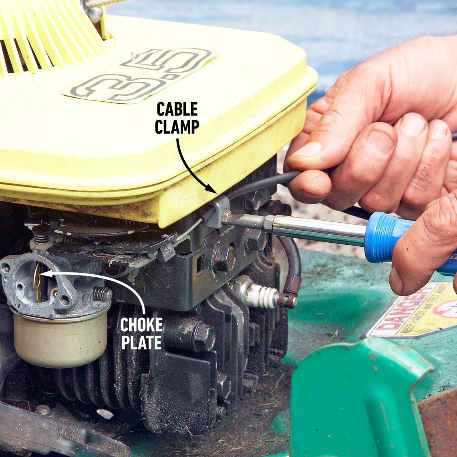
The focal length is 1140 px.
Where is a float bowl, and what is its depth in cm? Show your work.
Location: (60, 339)
Edges: (14, 341), (106, 338)
Size in pixels = sqrt((106 - 14)**2 + (341 - 338)**2) = 92 px
Physical size ~ 5.0 cm
Distance = focal length * physical size / size in pixels = 1140 * 5.0 / 92 = 62.0 cm
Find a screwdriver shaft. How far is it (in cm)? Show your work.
Location: (303, 228)
Edges: (227, 218), (364, 236)
Size in pixels = sqrt((364 - 227)**2 + (236 - 218)**2) = 138 px
Physical size ~ 7.6 cm
Distance = focal length * physical size / size in pixels = 1140 * 7.6 / 138 = 62.8 cm
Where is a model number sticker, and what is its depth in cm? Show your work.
Location: (141, 75)
Edges: (63, 93), (213, 53)
Size in pixels = sqrt((213 - 63)**2 + (93 - 53)**2) = 155 px
Physical size ~ 8.5 cm
Distance = focal length * physical size / size in pixels = 1140 * 8.5 / 155 = 62.5 cm
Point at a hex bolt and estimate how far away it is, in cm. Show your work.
Location: (189, 334)
Edges: (163, 329), (214, 340)
Size in pixels = sqrt((214 - 163)**2 + (340 - 329)**2) = 52 px
Physical size ~ 3.0 cm
Distance = focal length * physical size / size in pixels = 1140 * 3.0 / 52 = 65.8 cm
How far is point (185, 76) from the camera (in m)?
0.628
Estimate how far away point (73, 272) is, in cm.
60.6
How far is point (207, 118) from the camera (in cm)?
58.4
